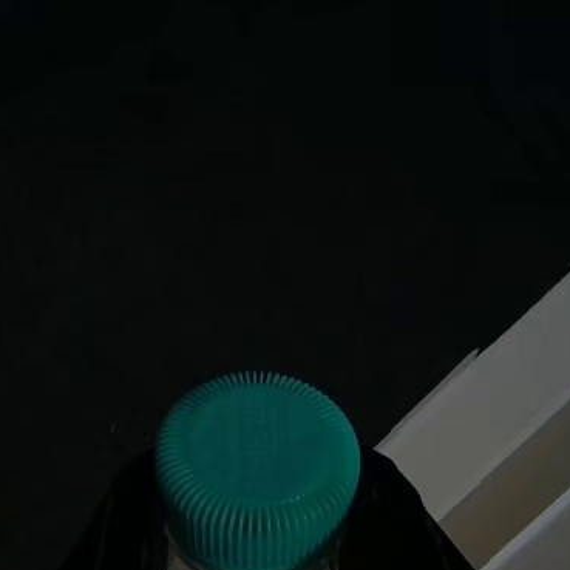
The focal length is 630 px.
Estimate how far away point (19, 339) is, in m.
0.55
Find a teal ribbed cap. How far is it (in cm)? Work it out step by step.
Location: (257, 451)
Endpoints: (158, 478), (357, 478)
Span in pixels = 357 − 158 = 199 px
Physical span ≈ 2.7 cm
Distance = focal length × physical span ÷ span in pixels = 630 × 2.7 ÷ 199 = 8.5 cm
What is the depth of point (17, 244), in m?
0.53
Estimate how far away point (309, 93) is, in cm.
53.5
